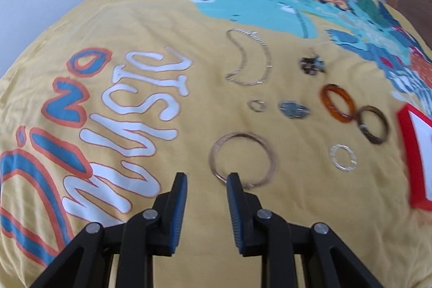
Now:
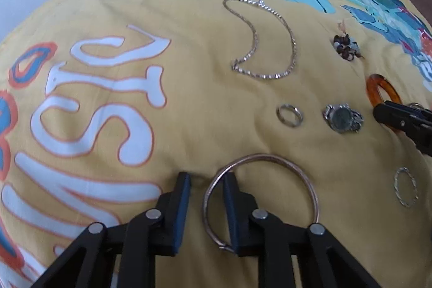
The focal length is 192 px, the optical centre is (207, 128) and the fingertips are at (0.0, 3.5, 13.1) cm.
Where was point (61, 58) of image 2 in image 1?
[120, 62]
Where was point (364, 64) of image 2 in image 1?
[325, 77]
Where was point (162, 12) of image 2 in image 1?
[186, 38]
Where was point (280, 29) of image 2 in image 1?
[261, 54]
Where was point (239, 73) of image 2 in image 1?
[230, 81]
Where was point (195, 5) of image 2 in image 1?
[208, 34]
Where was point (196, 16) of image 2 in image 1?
[208, 42]
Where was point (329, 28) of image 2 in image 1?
[302, 51]
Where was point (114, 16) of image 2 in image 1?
[154, 38]
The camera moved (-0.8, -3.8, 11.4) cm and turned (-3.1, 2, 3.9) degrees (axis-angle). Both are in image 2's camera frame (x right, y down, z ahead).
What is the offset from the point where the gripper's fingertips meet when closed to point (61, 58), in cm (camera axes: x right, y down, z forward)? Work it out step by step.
Same point in image 1: (120, 62)
Lens distortion: too large to triangulate
Depth by eye: about 14.8 cm
Right of the camera: about -15.3 cm
Down from the camera: about -7.3 cm
From the fingertips = (right, down, depth) - fingertips = (-15.3, -7.3, 14.8) - (0.0, 3.5, 13.1) = (-15.3, -10.8, 1.7) cm
Would closing now pinch that exact spot? no
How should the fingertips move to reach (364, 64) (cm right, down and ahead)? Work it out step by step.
Same point in image 1: (325, 77)
Lens distortion: too large to triangulate
Depth by eye: about 17.1 cm
Right of the camera: about 20.0 cm
Down from the camera: about -8.0 cm
From the fingertips = (right, down, depth) - fingertips = (20.0, -8.0, 17.1) - (0.0, 3.5, 13.1) = (20.0, -11.5, 4.0) cm
Would closing now pinch that exact spot? no
